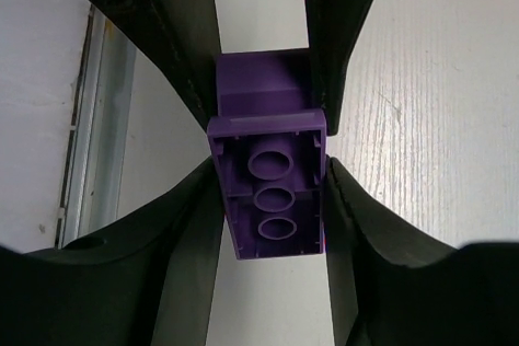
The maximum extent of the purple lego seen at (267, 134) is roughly 7.3 centimetres.
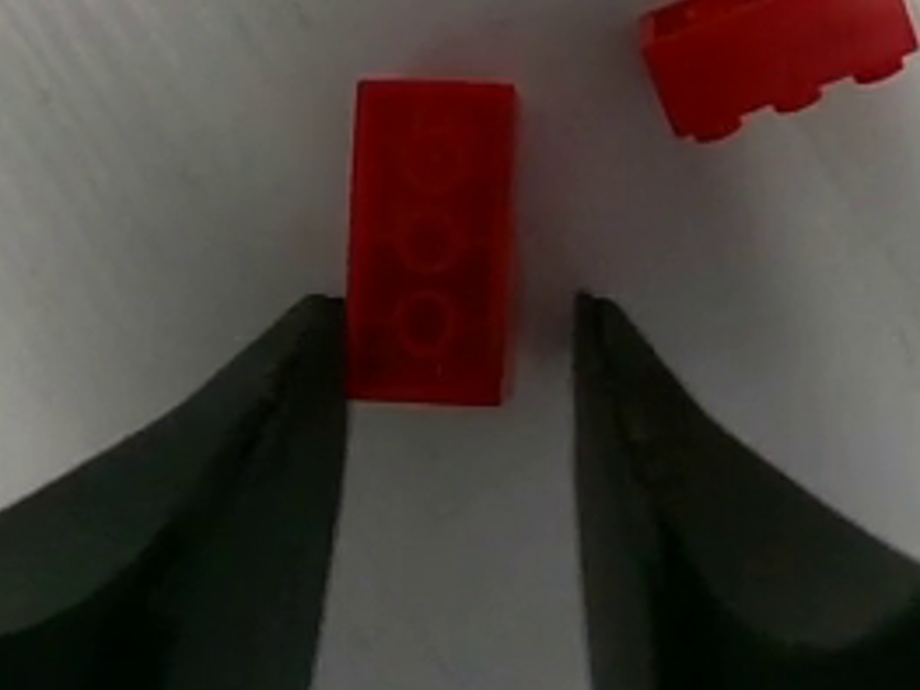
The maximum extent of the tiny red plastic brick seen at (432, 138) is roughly 3.2 centimetres.
